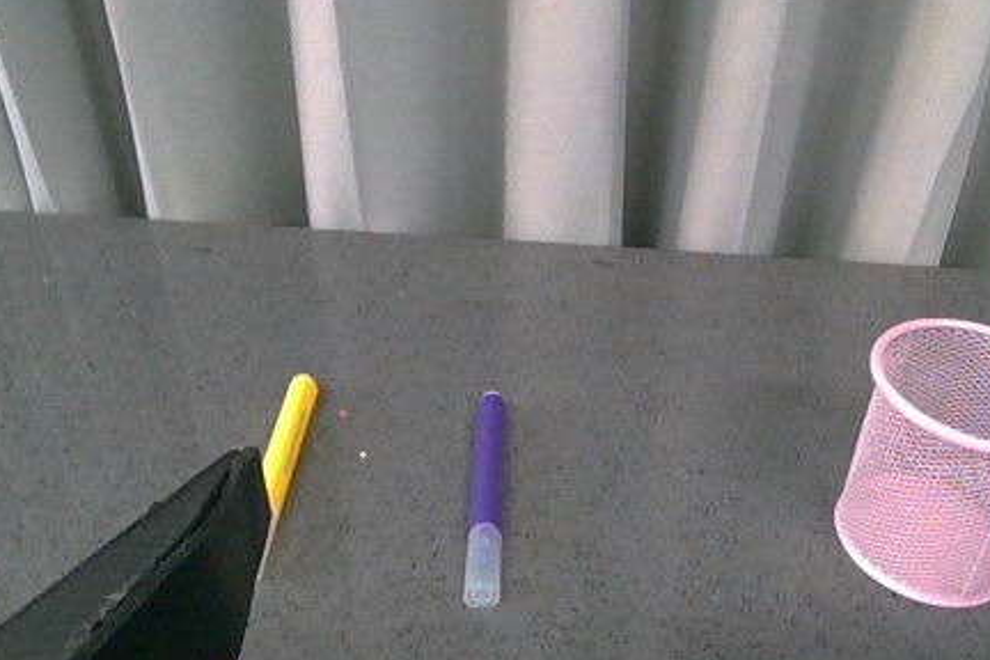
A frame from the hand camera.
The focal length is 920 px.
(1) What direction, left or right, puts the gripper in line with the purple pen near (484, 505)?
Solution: left
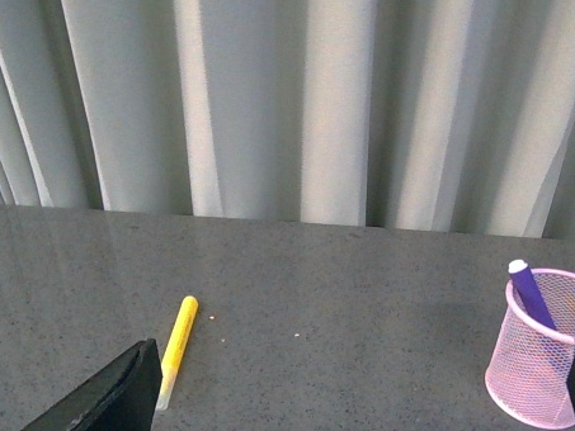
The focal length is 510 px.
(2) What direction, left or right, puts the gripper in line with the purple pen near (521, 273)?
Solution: right
